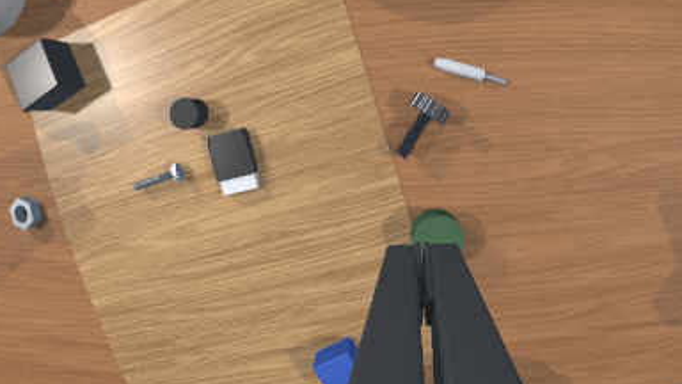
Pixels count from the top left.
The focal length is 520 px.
**Camera-to-cap located at column 189, row 112 range? In m, please.**
0.366 m

**Quick check: how far is the bolt located at column 423, row 116 from the plug located at column 466, row 70? In m, please.**
0.047 m

**Depth estimate for pixel column 212, row 100, please. In m, please.**
0.388 m

**Estimate the distance between the camera and the block located at column 336, row 365. In m, please.**
0.383 m

**Could you estimate how far the cylinder located at column 437, row 228 is from the camera? In m, please.**
0.365 m

**Please report the distance between the lens and pixel column 0, row 198. In m, please.**
0.421 m

